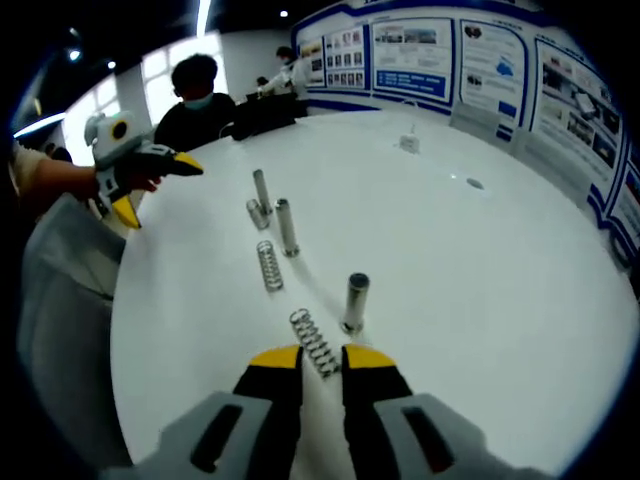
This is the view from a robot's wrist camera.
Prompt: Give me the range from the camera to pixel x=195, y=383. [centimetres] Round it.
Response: 11 centimeters

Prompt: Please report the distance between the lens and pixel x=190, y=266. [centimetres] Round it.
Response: 20 centimeters

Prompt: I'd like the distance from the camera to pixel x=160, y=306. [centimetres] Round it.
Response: 16 centimeters

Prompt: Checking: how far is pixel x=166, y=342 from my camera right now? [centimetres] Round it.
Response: 13 centimeters

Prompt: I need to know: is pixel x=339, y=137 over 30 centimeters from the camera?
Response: yes

